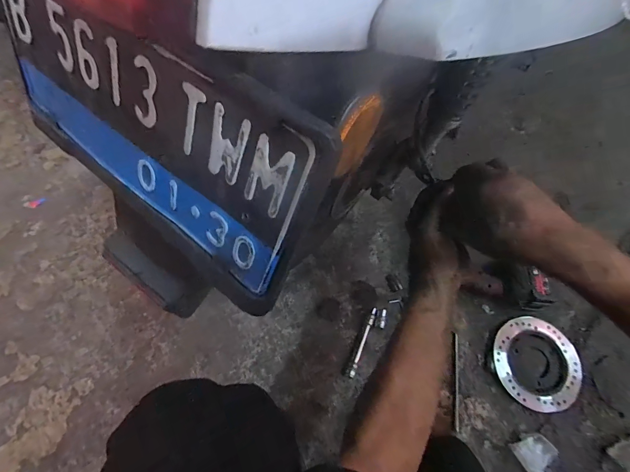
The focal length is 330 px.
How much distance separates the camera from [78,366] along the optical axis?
0.632m

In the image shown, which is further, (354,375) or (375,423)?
(354,375)

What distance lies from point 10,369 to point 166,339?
28.5 cm

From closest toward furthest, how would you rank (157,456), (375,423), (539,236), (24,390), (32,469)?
(157,456), (539,236), (375,423), (32,469), (24,390)

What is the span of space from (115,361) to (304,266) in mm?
413

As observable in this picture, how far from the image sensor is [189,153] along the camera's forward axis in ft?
0.656

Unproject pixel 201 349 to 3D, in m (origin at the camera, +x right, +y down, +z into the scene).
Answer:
(-0.222, 0.222, 0.646)

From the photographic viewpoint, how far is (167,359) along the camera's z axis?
2.098 ft

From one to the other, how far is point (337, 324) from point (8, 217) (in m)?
0.781

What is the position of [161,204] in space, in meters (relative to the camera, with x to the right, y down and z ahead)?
(-0.111, -0.023, 0.238)

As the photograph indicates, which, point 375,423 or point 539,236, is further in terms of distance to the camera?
point 375,423

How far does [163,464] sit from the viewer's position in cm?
26.6

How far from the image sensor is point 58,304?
68.4 centimetres

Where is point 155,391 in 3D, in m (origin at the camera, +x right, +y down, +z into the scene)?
(-0.139, 0.137, 0.289)

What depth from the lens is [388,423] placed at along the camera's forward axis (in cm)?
36.0

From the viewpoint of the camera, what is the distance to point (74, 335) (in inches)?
25.71

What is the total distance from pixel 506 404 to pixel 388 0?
70.0 cm

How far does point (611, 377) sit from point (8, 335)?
1162 millimetres

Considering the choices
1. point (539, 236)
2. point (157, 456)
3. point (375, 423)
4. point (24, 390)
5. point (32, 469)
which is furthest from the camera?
point (24, 390)

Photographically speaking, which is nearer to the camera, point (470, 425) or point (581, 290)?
point (581, 290)

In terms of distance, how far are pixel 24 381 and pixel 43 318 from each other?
117 millimetres

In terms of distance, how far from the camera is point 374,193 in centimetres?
52.7

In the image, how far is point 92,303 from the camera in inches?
27.11
